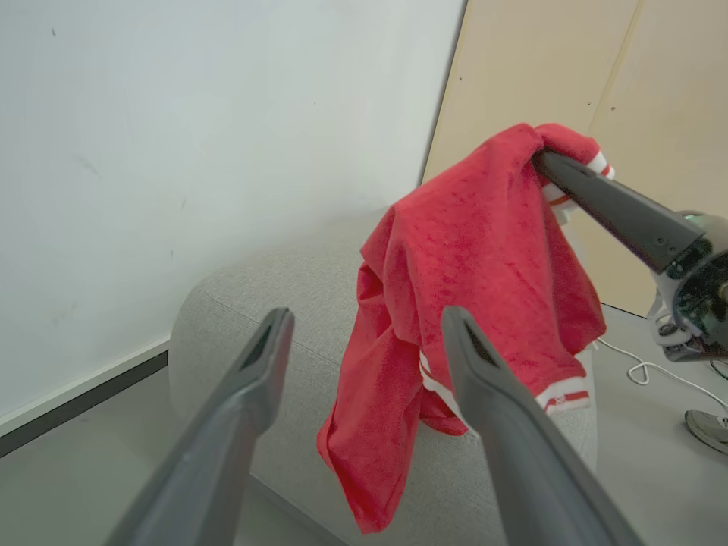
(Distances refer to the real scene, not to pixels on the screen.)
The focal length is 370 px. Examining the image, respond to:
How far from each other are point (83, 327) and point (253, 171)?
17.37 inches

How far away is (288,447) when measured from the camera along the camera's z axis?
42.5 cm

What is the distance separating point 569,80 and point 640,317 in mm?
938

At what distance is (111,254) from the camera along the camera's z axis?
59.4 cm

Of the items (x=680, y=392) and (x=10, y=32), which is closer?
(x=10, y=32)

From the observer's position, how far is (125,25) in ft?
1.640

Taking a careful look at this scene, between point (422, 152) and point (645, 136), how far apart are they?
812 millimetres

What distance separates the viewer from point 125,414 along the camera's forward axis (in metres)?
0.649

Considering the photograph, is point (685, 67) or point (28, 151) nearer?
point (28, 151)

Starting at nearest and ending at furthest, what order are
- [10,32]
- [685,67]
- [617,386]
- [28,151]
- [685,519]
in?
[10,32]
[28,151]
[685,519]
[617,386]
[685,67]

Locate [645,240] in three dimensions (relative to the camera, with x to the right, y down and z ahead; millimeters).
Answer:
(126, -15, 164)

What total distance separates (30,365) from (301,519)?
0.469m

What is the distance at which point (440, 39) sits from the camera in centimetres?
140.5

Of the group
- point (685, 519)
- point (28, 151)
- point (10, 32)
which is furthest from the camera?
point (685, 519)

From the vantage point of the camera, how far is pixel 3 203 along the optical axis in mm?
444

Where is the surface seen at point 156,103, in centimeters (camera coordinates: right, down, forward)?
(-32.4, -26.6, 57.6)

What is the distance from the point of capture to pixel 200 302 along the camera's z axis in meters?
0.484

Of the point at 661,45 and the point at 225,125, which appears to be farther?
the point at 661,45

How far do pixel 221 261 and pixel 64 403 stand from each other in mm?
386

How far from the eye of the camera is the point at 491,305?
0.164 metres

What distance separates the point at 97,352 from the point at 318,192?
26.15 inches

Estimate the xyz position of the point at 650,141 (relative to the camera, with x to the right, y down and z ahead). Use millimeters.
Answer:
(975, -449, 1255)

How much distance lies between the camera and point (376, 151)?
4.204 feet
